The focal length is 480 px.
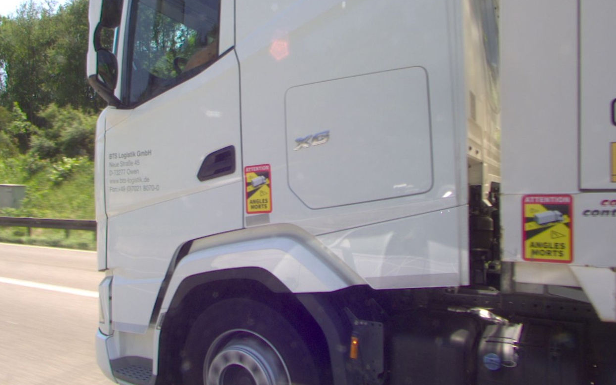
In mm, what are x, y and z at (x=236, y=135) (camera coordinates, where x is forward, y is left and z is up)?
(2665, 398, 304)

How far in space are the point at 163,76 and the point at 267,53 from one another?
27.1 inches

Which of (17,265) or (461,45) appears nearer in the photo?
(461,45)

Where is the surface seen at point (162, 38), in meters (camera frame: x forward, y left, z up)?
(2.48, 0.77, 0.78)

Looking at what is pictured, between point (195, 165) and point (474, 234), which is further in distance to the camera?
point (195, 165)

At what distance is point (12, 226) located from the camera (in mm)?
18015

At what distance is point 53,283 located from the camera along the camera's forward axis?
25.6ft

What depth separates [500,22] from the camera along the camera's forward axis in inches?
82.2

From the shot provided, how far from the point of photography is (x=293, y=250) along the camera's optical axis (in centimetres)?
255

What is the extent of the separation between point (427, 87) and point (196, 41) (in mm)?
1278

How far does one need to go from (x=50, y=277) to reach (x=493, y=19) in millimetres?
8496

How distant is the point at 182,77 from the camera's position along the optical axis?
112 inches

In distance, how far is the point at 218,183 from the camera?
2.72 meters

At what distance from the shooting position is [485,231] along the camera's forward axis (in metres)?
2.11

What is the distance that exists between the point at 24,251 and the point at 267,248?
11.9m

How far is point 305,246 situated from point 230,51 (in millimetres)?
1119

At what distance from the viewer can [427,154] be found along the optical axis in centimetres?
219

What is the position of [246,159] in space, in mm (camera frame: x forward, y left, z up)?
(2612, 338, 172)

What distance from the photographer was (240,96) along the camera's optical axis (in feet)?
8.67

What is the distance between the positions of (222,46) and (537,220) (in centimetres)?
169

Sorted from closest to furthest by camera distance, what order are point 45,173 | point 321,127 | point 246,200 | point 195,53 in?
point 321,127
point 246,200
point 195,53
point 45,173

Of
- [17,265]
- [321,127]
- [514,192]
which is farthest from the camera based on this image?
[17,265]

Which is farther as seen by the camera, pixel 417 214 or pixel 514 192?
pixel 417 214
